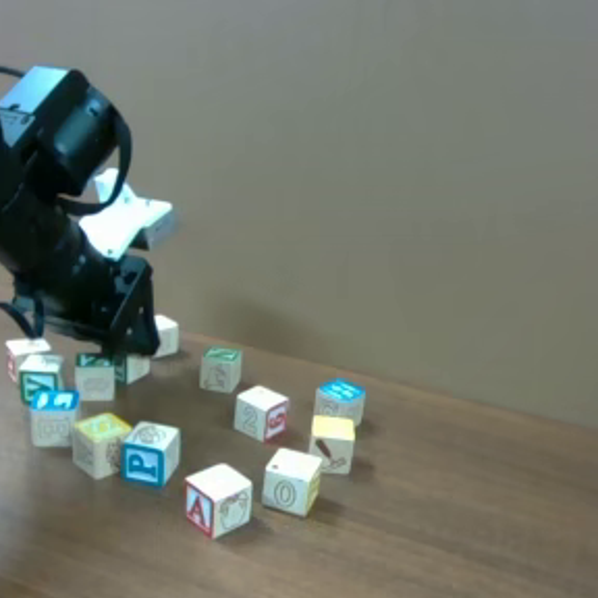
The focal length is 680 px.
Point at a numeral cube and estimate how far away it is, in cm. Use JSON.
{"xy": [216, 486], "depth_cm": 40.1}
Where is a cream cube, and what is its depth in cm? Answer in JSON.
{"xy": [289, 495], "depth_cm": 42.8}
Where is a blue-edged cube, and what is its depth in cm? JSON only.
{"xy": [55, 405], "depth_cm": 46.7}
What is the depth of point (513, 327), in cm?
59.3
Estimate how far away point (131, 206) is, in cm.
53.0
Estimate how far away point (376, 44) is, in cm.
55.1
